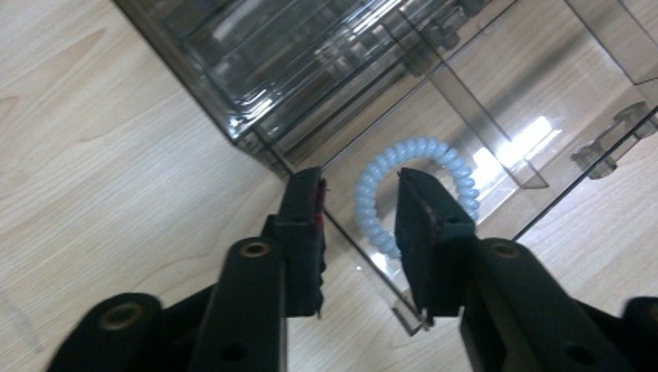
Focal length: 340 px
- What's the distance to the surface at (202, 223) from the camera position?
- 21.6 centimeters
- Camera-to-surface at (75, 168) range?
- 21.7 centimeters
- From where this photo was taken, how far away is the surface at (322, 355)?
- 21.0 centimeters
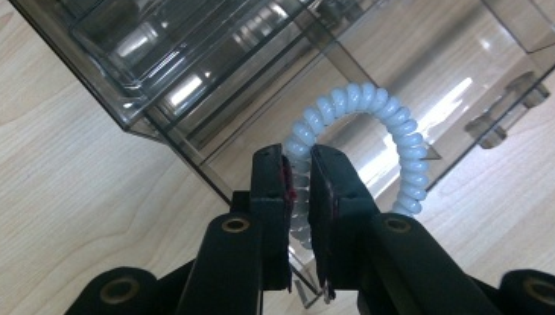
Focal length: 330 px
- What's the distance to the surface at (352, 46) from the camera position?
- 22.3 centimeters
- Camera-to-surface at (123, 183) range?
- 21.3 centimeters
- From where this photo was taken, how far away is the surface at (435, 119)?
- 22.3 centimeters
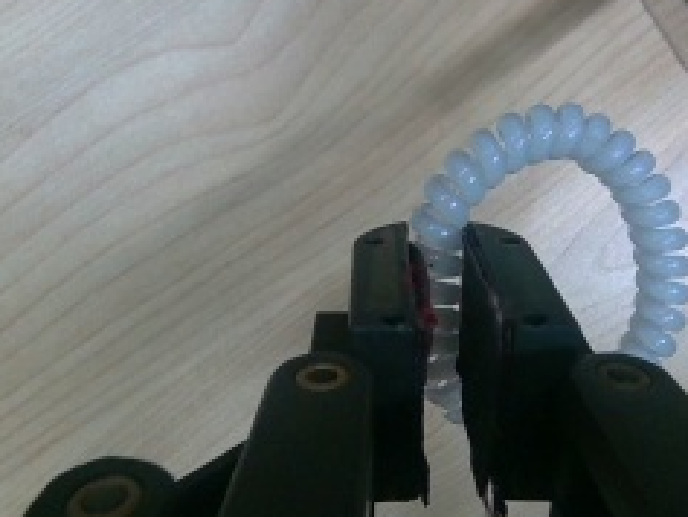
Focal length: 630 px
- What's the distance to the surface at (155, 222) from the camera position?
- 19.3 centimeters
- Camera-to-surface at (210, 187) range?
- 19.2 centimeters
- From where this photo was taken, how far away is the surface at (68, 167)?
- 19.3 centimeters
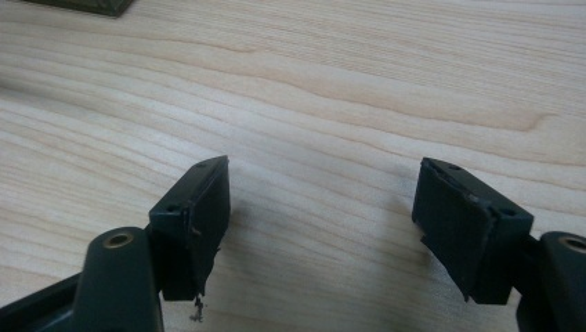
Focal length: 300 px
- What's the distance to the surface at (473, 85) from the camera position?
- 15.2 centimeters
- Camera-to-surface at (275, 251) range?
- 11.4 centimeters
- From where this photo was taken, how far away is the tabletop at (332, 83)?
- 15.2 centimeters
